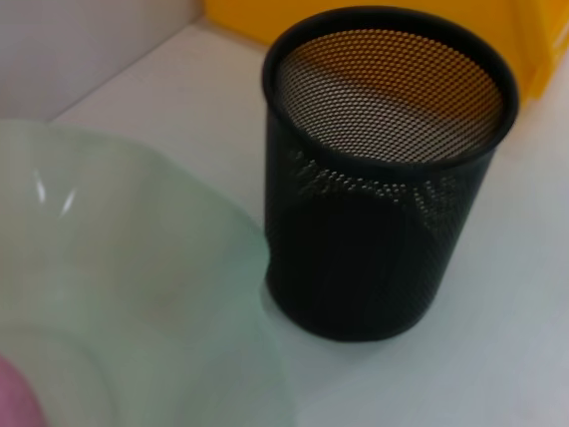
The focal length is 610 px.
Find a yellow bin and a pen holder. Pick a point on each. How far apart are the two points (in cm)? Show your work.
Yellow bin: at (471, 9), depth ≈ 28.5 cm
Pen holder: at (387, 192), depth ≈ 18.1 cm
Difference in the image plane ≈ 10.6 cm
Depth difference = 28.5 - 18.1 = 10.4 cm
Distance = √(difference in the image plane² + depth difference²) = √(10.6² + 10.4²) = 14.8 cm
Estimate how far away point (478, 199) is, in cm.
30.7
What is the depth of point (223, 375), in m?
0.23
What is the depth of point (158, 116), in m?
0.33
